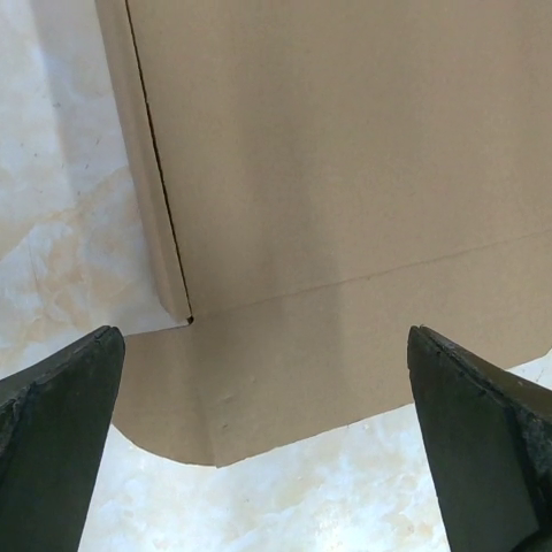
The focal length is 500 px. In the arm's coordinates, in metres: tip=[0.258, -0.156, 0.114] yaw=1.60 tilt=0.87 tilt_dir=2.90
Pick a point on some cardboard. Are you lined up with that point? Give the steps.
Cardboard: at (403, 163)
Where the gripper would land if lowered straight down: (231, 323)
Offset right in the picture: about 0.071 m
Offset up in the picture: about 0.063 m
Picture right, in the arm's axes = (cos(yaw), sin(yaw)) = (cos(1.60), sin(1.60)) = (-0.029, 1.000)
Picture up, in the arm's axes = (-sin(yaw), cos(yaw)) = (-1.000, -0.029)
Move = offset right * picture right + offset up * picture up = 0.071 * (-0.029, 1.000) + 0.063 * (-1.000, -0.029) = (-0.065, 0.069) m
Goal = tip + move = (0.258, -0.156) + (-0.065, 0.069) = (0.193, -0.087) m
Length of the move = sqrt((-0.065)^2 + 0.069^2) = 0.095 m
Lined up (within 0.02 m)? 0.095 >= 0.02, so no
